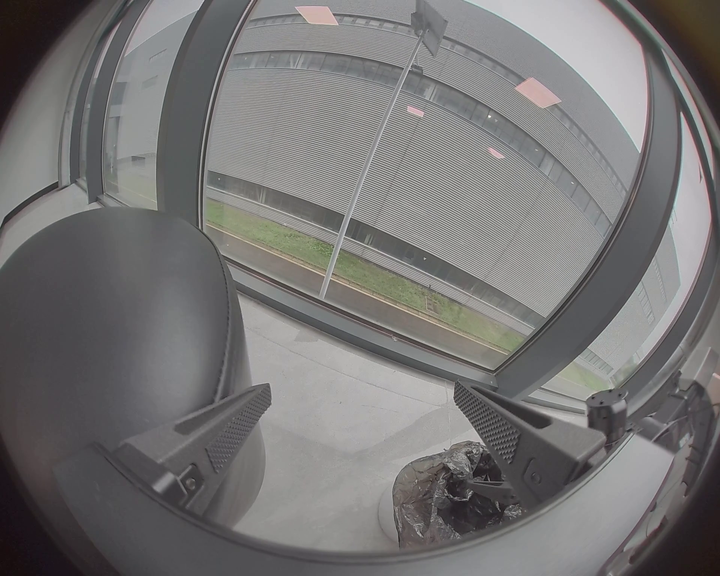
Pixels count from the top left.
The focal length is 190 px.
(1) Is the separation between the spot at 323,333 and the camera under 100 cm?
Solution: yes
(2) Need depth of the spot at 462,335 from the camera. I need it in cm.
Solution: 64.9 cm
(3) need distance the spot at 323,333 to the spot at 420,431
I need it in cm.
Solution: 45.0 cm
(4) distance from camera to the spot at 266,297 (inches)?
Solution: 25.1 in
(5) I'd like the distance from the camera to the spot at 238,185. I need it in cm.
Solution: 49.7 cm
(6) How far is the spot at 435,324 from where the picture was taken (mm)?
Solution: 646 mm
